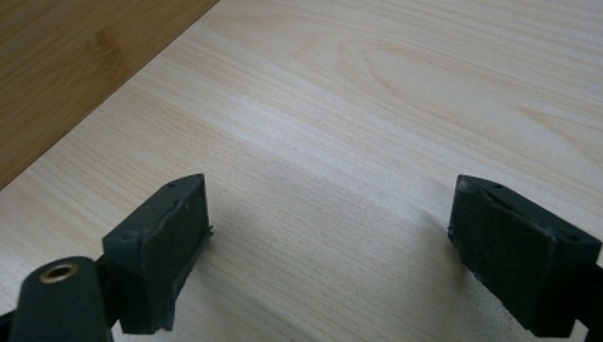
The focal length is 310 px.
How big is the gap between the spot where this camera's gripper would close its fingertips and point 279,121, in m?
0.033

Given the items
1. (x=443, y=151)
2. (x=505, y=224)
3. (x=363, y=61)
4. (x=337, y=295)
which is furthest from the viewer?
(x=363, y=61)

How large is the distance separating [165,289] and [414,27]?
155 millimetres

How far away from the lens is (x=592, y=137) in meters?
0.117

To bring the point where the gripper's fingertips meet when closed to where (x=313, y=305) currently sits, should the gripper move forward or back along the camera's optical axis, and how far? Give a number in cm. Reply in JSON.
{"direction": "back", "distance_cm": 2.3}

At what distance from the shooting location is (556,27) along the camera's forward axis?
15.0cm

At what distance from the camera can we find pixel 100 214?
10.5 centimetres

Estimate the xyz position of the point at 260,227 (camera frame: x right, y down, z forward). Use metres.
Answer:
(-0.013, 0.019, 0.102)

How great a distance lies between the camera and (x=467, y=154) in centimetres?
11.4

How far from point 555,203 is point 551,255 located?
6.4cm

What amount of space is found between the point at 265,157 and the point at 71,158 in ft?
0.242

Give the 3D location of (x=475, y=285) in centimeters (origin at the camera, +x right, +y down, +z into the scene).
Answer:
(5.2, 3.4, 9.2)

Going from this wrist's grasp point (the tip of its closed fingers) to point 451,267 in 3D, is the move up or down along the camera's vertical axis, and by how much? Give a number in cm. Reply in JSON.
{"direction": "down", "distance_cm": 2.3}

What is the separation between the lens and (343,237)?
0.099 metres

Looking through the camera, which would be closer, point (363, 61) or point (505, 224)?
point (505, 224)

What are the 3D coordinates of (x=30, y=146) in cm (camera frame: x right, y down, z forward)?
(-9.9, -0.9, 11.2)

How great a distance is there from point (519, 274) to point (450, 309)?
0.109 ft

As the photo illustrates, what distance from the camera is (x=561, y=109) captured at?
12.4 cm

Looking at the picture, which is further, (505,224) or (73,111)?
(73,111)

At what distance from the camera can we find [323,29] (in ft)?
0.500

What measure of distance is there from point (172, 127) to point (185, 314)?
70 millimetres

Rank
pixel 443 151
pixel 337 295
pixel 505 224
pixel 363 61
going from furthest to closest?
pixel 363 61 → pixel 443 151 → pixel 337 295 → pixel 505 224

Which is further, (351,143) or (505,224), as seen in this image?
(351,143)

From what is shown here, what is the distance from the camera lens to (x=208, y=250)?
0.099m

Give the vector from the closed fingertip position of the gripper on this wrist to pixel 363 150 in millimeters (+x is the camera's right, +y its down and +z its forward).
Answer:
(15, -14, 4)

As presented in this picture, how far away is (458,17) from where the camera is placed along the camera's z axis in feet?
0.512
